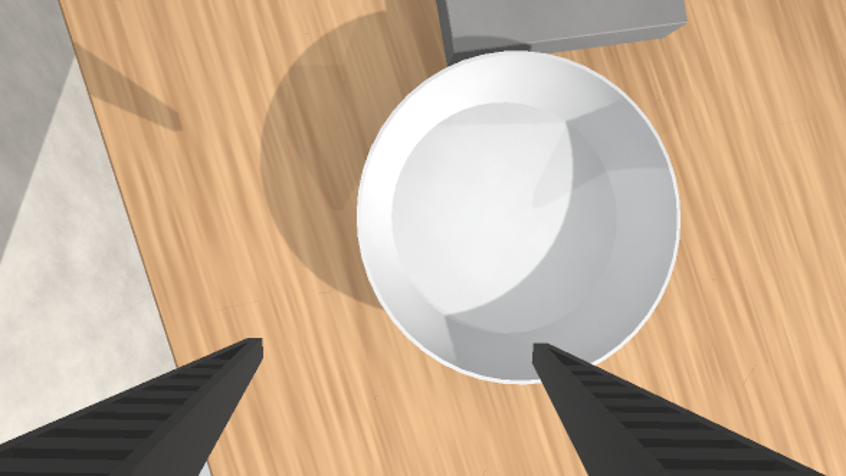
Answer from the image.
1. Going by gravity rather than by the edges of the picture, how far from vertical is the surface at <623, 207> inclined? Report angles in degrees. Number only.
42
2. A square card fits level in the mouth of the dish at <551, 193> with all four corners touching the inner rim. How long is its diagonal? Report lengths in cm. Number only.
14.3
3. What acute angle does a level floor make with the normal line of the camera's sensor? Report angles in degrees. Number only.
82
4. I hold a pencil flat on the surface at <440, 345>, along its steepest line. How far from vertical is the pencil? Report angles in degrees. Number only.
29
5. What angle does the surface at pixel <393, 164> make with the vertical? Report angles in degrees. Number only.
39
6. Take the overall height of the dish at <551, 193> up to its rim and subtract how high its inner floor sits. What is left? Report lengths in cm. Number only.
2.3
